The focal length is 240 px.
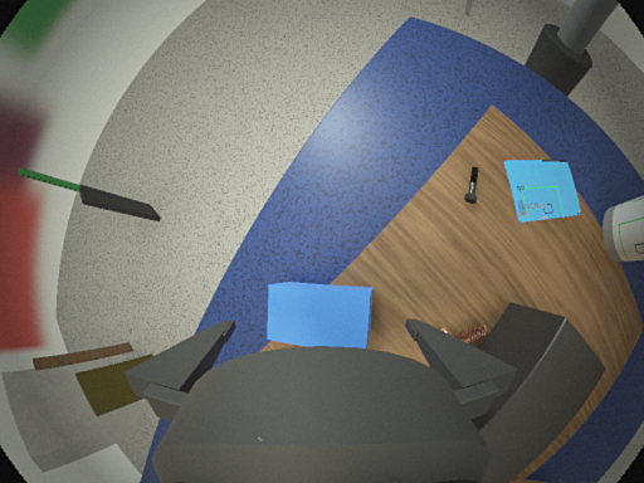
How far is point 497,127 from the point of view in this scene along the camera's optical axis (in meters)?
0.15

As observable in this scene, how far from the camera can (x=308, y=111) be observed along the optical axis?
1.28m

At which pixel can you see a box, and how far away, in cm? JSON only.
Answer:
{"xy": [538, 366], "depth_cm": 7.4}

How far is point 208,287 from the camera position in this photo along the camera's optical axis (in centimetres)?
133.0

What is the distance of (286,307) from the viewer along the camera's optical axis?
15.0 centimetres

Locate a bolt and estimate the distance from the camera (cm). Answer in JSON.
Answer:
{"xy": [472, 186], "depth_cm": 15.3}

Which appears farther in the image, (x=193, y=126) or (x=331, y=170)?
(x=193, y=126)

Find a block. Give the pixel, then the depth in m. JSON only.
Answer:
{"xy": [320, 315], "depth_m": 0.144}

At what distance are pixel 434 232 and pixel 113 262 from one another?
2650 millimetres

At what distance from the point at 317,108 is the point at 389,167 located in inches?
51.73

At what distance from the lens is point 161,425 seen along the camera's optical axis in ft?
0.73

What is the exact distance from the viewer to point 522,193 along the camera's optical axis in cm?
14.5

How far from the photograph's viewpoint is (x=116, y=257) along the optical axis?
66.68 inches

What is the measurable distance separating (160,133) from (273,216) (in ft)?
7.54

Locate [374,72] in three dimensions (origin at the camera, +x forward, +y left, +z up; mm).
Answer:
(193, -53, 171)

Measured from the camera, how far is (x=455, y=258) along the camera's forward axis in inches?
6.23

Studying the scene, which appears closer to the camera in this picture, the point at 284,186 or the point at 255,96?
the point at 284,186

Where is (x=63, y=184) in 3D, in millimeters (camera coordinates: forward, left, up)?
(1107, 2215, 490)

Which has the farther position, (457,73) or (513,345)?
(457,73)

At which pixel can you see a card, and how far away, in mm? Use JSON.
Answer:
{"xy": [542, 189], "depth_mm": 139}

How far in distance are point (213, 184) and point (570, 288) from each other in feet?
5.37
